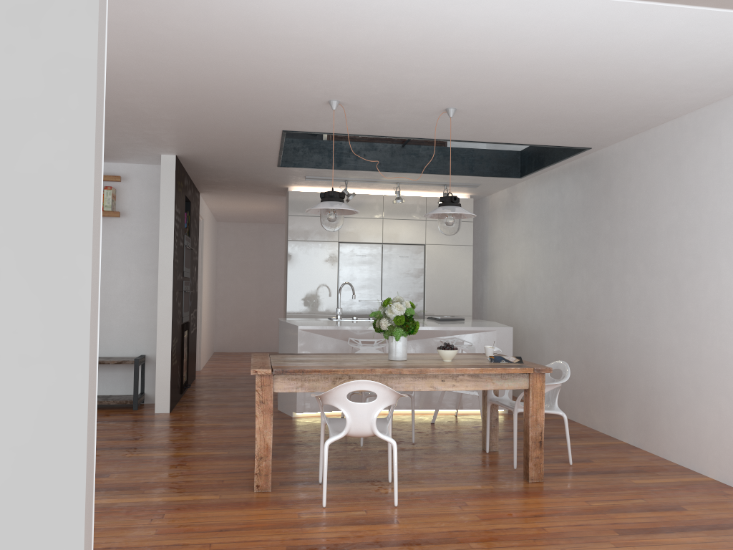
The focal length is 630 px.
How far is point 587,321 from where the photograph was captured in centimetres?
585

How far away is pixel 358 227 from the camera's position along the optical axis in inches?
316

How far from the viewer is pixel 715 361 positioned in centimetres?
420

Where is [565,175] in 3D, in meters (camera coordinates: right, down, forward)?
(1.98, -0.99, 6.34)

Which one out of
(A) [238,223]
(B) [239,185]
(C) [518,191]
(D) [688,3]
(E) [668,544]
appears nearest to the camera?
(D) [688,3]

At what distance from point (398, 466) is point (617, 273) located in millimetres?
2529

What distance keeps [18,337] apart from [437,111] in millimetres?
3414

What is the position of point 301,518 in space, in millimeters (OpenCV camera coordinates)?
(-341, 1285, 3346)

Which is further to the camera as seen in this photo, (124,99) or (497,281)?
(497,281)

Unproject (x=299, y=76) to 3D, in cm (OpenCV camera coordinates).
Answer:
(-41, -121, 386)

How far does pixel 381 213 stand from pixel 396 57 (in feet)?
15.0

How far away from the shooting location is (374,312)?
4328 millimetres

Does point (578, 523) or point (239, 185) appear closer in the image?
point (578, 523)

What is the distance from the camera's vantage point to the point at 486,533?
318 cm

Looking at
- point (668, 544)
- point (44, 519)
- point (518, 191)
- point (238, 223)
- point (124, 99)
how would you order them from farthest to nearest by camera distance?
point (238, 223)
point (518, 191)
point (124, 99)
point (668, 544)
point (44, 519)

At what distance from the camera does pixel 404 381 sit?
3.95 metres

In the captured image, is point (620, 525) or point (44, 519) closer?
point (44, 519)

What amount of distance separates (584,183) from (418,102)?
2353 mm

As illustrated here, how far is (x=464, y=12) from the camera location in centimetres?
295

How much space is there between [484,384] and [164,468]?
219 cm

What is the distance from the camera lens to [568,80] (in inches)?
152

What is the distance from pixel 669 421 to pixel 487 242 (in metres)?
4.14

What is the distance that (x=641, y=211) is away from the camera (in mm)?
5059
